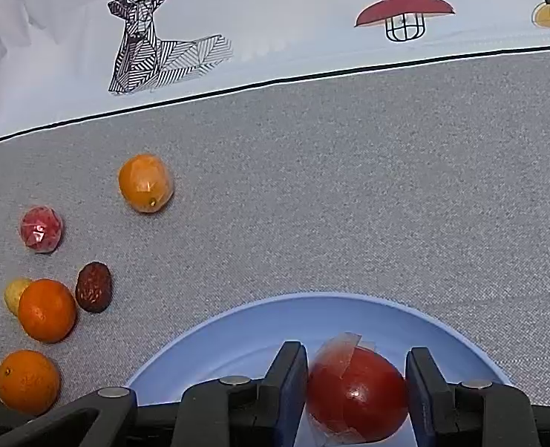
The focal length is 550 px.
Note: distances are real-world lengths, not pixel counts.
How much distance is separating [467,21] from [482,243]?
21.8 cm

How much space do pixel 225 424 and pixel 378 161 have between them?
265 mm

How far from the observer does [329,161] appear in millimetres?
348

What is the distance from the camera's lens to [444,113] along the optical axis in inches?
13.52

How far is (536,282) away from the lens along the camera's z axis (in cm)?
24.7

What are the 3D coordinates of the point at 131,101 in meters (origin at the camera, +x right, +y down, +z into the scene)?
(-0.129, -0.106, 0.473)

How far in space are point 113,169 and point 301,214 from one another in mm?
169

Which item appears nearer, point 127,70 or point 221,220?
point 221,220

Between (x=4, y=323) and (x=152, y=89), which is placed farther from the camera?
(x=152, y=89)

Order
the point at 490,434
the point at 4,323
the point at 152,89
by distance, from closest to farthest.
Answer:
the point at 490,434, the point at 4,323, the point at 152,89

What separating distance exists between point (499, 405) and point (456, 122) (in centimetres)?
27.7

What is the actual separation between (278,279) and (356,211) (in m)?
0.060

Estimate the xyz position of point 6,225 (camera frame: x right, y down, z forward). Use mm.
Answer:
(-218, 1, 411)

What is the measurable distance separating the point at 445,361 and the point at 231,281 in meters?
0.132

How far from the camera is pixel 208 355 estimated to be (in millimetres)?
259

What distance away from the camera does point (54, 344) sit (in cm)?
31.6

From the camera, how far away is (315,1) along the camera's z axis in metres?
0.453

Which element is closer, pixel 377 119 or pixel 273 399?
pixel 273 399

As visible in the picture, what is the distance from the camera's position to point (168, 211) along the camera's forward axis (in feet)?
1.195

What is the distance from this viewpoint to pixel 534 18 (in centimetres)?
38.3

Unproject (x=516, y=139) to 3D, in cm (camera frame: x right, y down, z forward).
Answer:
(14.5, -5.2, 31.1)

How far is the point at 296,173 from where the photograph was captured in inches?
13.82

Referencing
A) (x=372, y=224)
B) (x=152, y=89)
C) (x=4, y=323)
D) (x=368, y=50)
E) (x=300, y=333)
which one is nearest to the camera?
(x=300, y=333)
